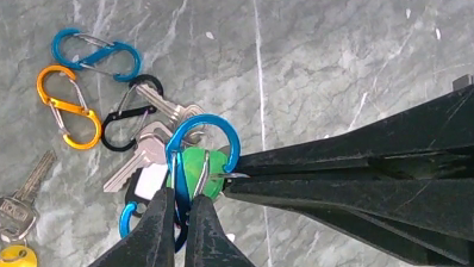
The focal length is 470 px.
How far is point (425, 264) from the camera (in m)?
0.163
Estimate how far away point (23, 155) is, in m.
0.263
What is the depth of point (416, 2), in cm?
35.2
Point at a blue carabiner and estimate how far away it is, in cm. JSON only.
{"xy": [114, 48], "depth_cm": 27.4}
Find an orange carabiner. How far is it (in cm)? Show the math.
Pixel: (56, 105)
Edges: (47, 67), (90, 146)
Size in pixels = sqrt((90 - 47)^2 + (146 - 67)^2) = 90 px
Physical size ≈ 5.1 cm
Distance = focal length * physical size / size in pixels = 470 * 5.1 / 90 = 26.6 cm
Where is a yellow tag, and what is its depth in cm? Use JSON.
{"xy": [16, 264], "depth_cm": 25.9}
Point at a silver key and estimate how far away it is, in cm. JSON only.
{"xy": [11, 215], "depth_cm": 26.1}
